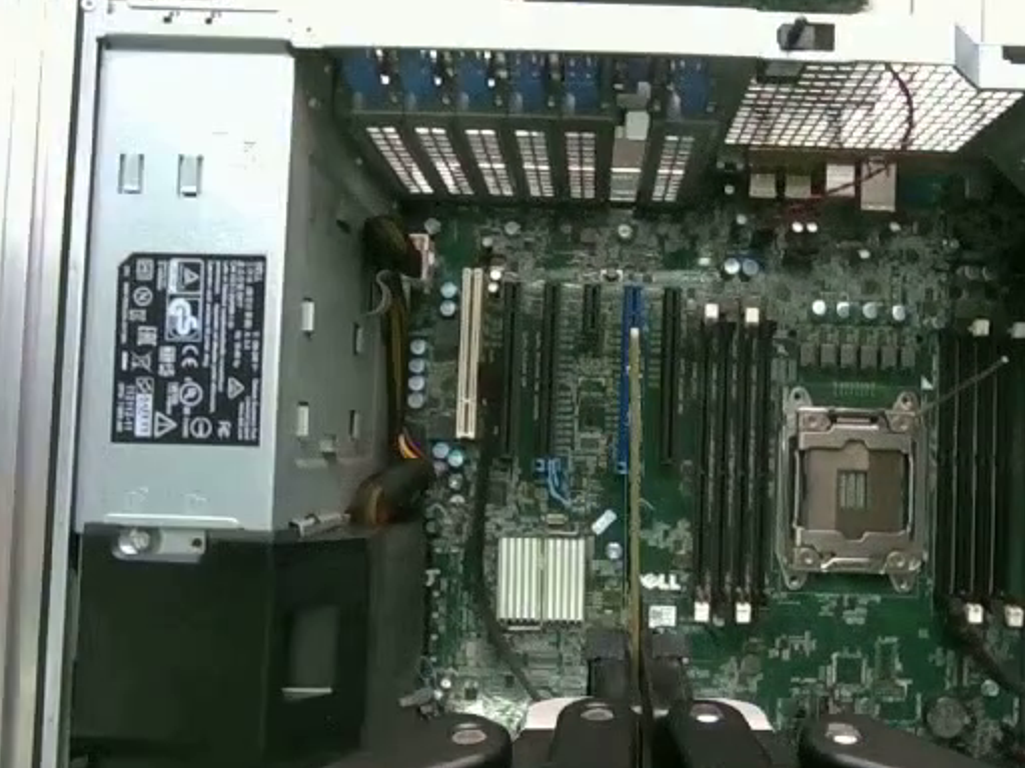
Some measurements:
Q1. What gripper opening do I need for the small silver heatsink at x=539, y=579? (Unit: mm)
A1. about 44 millimetres

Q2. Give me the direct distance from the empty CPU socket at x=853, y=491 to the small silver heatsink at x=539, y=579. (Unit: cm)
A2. about 16.6 centimetres

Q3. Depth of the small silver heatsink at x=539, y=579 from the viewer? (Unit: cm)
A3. about 39.7 centimetres

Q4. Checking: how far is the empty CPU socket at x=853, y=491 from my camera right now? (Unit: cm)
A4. about 40.3 centimetres

